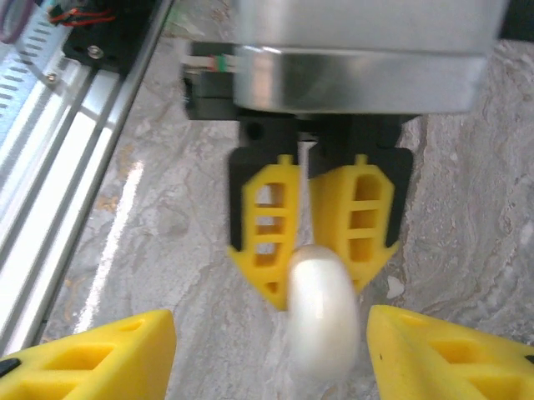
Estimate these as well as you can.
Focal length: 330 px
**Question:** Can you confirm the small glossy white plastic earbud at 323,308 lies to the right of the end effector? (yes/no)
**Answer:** Yes

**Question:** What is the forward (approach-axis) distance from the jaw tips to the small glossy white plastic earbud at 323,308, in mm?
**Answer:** 13 millimeters along the approach axis.

